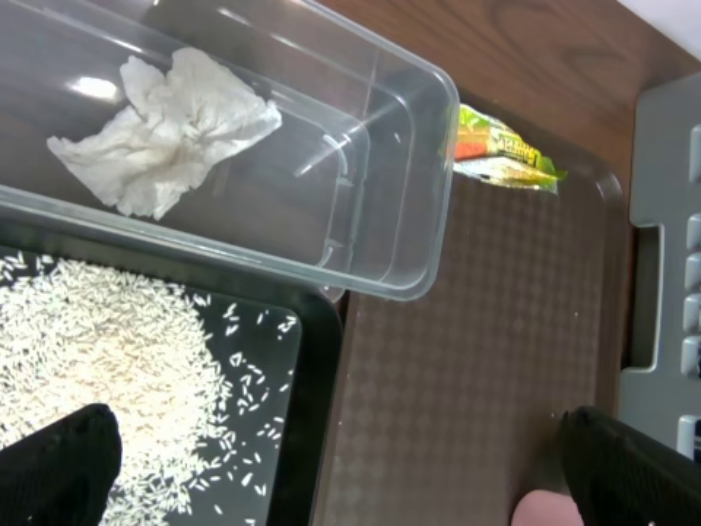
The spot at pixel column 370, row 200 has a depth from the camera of 32.4 cm.
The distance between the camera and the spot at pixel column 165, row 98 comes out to 26.0 cm.
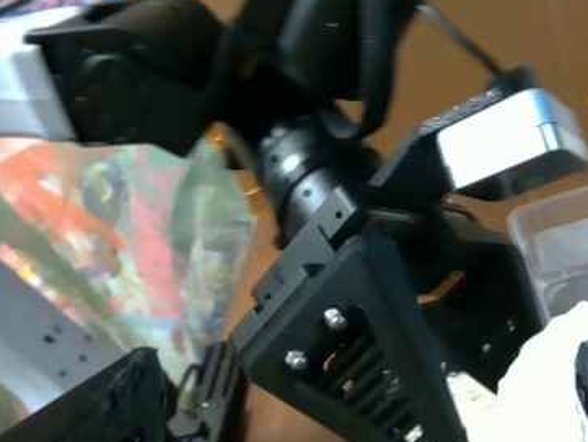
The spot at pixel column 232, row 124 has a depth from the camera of 25.6 cm.
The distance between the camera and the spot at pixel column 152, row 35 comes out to 22.5 cm.
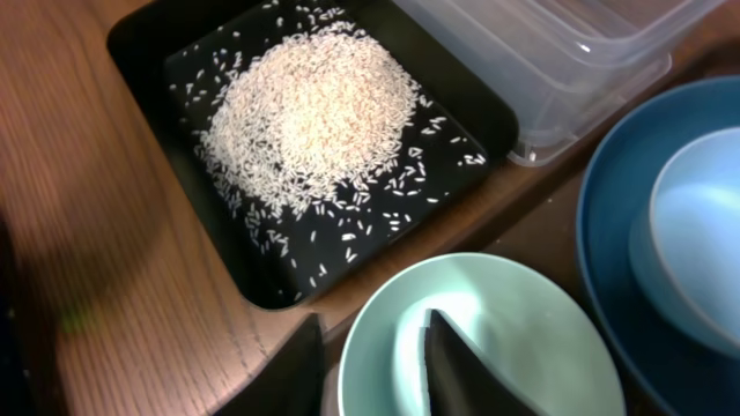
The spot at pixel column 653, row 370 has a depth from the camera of 17.9 cm.
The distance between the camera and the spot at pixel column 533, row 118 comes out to 21.9 cm.
